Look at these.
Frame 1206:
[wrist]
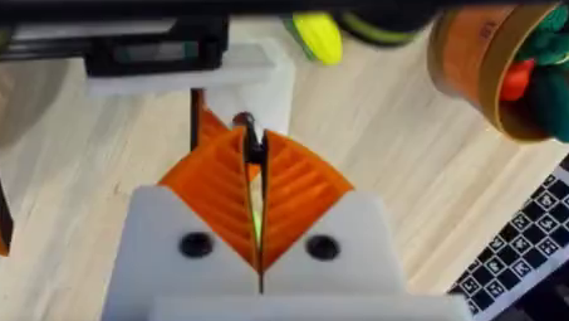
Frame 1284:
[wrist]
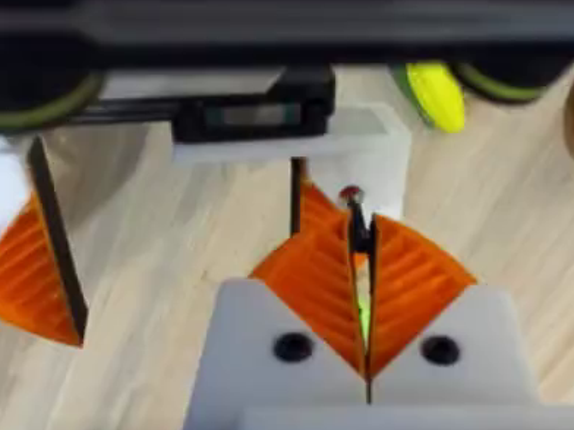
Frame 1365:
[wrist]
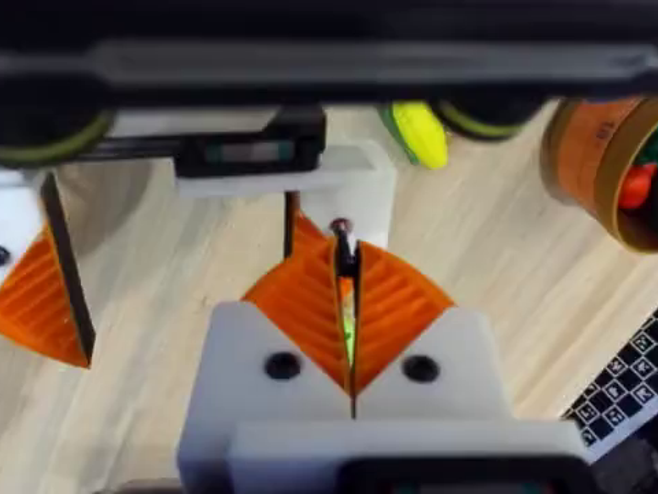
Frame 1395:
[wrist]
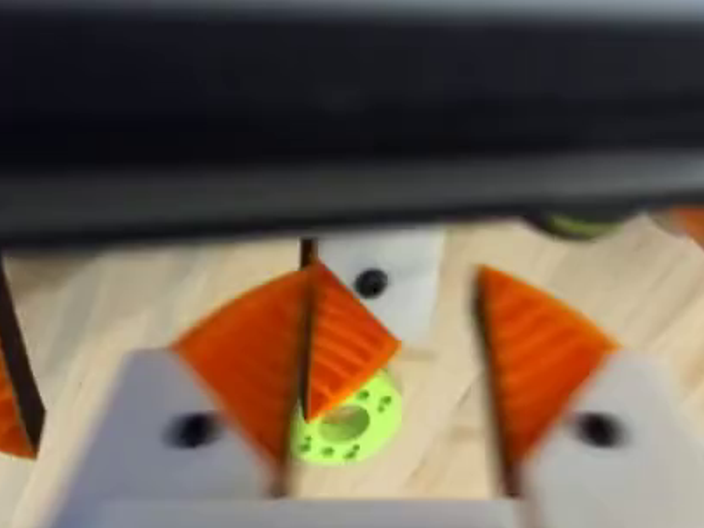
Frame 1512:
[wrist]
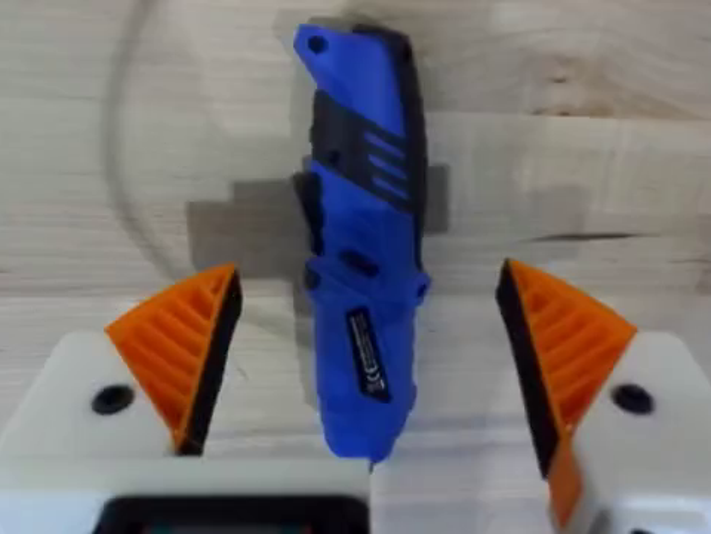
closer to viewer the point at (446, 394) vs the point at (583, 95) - The point at (583, 95).
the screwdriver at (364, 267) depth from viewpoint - 22.0 centimeters.
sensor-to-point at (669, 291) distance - 28.8 centimeters.
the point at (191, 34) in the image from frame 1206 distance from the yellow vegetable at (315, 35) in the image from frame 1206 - 20.1 centimeters.
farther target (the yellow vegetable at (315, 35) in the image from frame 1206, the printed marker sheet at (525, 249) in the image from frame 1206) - The printed marker sheet.
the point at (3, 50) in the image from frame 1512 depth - 21.1 centimeters.
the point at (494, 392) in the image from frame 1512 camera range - 30.4 centimeters.
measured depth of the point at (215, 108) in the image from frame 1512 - 22.7 centimeters.
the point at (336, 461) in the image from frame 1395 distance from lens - 47.7 centimeters.
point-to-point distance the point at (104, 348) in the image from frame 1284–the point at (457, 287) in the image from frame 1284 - 40.4 centimeters.
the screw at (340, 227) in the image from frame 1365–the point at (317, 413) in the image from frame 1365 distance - 9.2 centimeters.
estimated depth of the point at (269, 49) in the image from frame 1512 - 22.0 centimeters.
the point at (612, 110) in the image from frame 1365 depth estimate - 37.1 centimeters.
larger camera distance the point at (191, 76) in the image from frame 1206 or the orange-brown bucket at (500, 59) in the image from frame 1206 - The orange-brown bucket at (500, 59) in the image from frame 1206.
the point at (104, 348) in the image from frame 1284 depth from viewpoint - 45.7 centimeters.
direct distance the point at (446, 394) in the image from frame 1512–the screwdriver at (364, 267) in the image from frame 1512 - 11.7 centimeters.
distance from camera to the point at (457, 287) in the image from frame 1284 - 10.9 centimeters.
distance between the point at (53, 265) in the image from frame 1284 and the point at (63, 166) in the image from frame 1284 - 16.4 centimeters.
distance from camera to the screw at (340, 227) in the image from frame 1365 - 20.6 centimeters.
